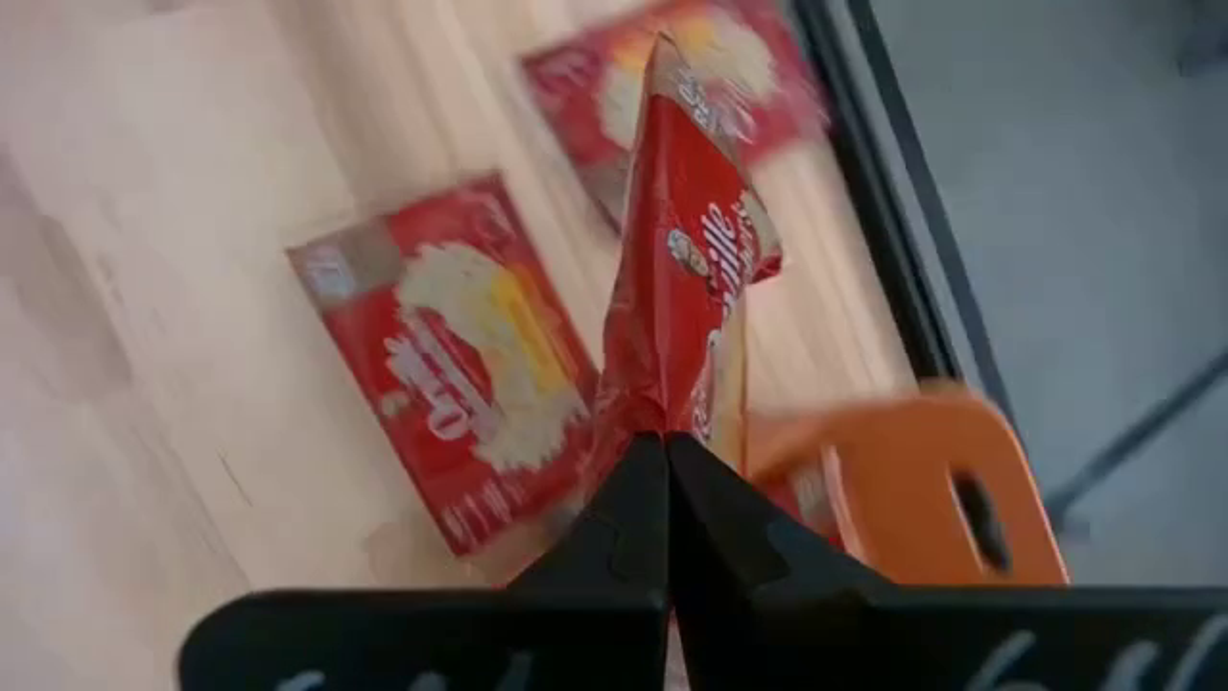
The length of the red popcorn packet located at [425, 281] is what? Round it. approximately 16 cm
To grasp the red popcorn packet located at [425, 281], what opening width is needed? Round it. approximately 10 cm
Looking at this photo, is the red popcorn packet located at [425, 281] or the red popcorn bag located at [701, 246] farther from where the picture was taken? the red popcorn packet
